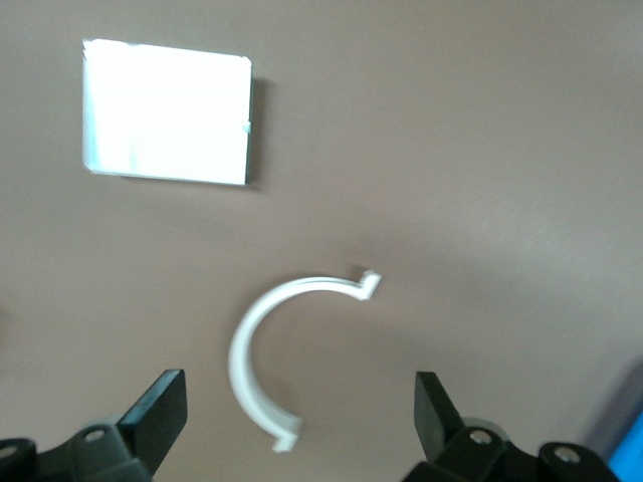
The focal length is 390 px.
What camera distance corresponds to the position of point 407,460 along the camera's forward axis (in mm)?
408

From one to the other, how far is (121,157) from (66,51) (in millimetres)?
115

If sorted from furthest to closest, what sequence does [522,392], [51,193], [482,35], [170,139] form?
[522,392] > [51,193] > [482,35] > [170,139]

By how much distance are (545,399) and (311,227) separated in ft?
0.975

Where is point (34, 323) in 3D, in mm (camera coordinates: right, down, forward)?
(-286, 78, 381)

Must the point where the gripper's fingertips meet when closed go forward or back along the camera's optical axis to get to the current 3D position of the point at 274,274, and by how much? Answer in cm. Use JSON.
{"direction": "forward", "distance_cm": 20.8}

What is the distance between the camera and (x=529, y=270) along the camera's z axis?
0.372 meters

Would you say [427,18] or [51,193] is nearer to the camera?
[427,18]

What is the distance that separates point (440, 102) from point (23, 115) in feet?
1.224

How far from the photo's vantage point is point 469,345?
0.385 metres

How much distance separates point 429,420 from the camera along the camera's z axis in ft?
0.419

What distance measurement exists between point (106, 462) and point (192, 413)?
13.39 inches

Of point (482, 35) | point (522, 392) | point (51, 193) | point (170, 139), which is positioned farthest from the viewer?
point (522, 392)

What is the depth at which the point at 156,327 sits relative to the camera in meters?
0.382

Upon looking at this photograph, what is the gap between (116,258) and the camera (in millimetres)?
370

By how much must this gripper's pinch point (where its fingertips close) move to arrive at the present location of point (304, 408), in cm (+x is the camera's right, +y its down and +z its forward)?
(-1.0, 10.5, 23.3)

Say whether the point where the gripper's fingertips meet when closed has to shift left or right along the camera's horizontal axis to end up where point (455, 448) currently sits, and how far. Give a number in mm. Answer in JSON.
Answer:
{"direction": "right", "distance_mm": 44}

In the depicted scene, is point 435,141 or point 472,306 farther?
point 472,306

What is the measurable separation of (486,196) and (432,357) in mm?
166

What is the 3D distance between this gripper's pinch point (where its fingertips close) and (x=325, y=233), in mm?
214

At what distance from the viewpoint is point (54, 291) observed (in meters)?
0.375

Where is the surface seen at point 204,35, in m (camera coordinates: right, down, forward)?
(-0.104, -0.182, 0.334)

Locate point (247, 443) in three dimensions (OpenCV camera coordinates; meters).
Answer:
(-0.081, 0.207, 0.404)

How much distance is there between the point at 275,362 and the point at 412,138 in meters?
0.252

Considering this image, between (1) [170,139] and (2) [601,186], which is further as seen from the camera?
(2) [601,186]

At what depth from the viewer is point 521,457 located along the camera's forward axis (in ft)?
0.339

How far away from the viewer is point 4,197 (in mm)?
359
